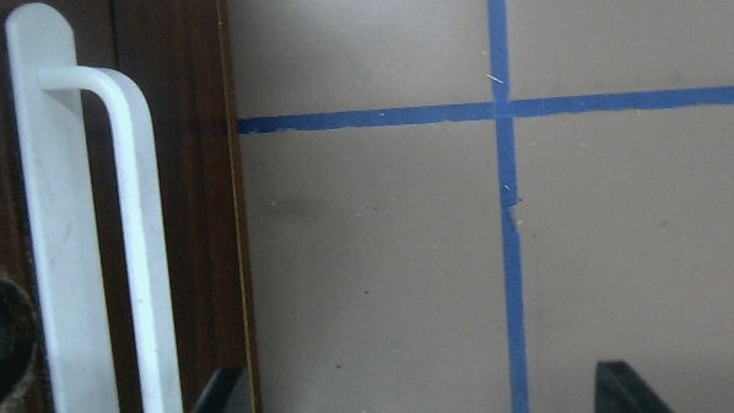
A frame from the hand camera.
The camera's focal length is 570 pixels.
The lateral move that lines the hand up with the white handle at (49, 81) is 11.7 centimeters to the left.
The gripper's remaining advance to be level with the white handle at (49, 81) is 3.1 centimeters.
